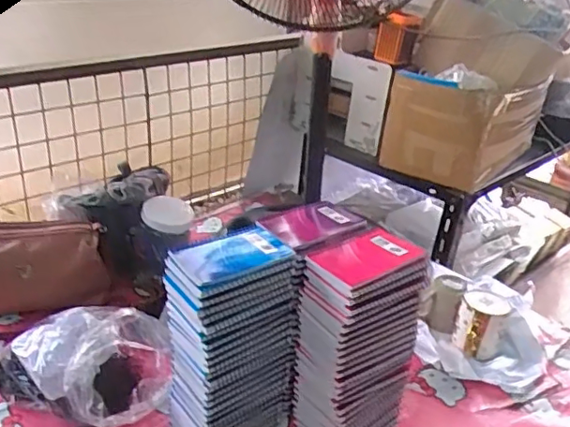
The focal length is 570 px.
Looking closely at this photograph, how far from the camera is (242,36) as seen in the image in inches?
48.31

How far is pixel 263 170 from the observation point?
1447 millimetres

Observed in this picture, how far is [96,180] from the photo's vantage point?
3.570 feet

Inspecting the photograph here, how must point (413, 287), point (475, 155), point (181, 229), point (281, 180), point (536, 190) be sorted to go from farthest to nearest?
1. point (536, 190)
2. point (281, 180)
3. point (475, 155)
4. point (181, 229)
5. point (413, 287)

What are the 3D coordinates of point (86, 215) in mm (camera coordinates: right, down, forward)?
(-353, 4, 999)

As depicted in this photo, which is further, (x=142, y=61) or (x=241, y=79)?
(x=241, y=79)

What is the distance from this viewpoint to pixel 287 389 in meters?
0.79

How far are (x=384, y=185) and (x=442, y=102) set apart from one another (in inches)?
23.85

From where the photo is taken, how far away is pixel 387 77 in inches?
48.51

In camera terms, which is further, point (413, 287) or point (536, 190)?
point (536, 190)

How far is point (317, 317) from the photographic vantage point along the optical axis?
70.0 cm

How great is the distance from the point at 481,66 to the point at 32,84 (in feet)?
2.94

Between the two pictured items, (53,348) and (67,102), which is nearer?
(53,348)

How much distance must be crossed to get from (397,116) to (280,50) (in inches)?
12.81

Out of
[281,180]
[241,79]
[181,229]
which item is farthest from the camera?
[281,180]

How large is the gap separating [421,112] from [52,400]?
86.6 centimetres

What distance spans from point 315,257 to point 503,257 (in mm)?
882

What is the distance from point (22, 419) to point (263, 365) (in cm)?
35.0

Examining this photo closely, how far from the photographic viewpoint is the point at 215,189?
55.19 inches

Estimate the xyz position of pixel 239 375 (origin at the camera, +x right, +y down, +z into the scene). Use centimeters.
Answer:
(-5.7, 20.1, 70.2)

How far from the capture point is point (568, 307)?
1584mm

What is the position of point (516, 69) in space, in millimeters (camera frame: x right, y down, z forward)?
(498, -311, 1230)

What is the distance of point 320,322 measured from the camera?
0.70 metres
